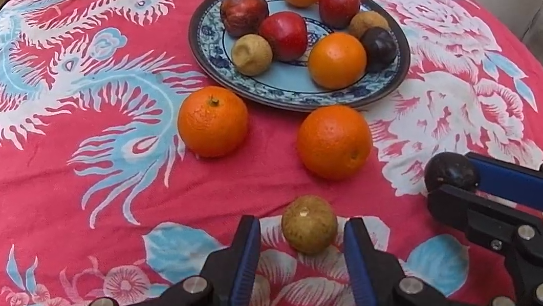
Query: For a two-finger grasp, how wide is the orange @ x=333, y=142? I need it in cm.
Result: 3.3 centimetres
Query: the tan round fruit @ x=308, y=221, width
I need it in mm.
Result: 22 millimetres
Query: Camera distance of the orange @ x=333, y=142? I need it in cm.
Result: 13.4 centimetres
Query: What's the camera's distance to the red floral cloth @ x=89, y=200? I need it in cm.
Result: 12.9 centimetres
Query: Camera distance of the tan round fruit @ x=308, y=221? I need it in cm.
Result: 12.0 centimetres
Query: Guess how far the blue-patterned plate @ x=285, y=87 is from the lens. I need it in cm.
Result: 18.0 centimetres
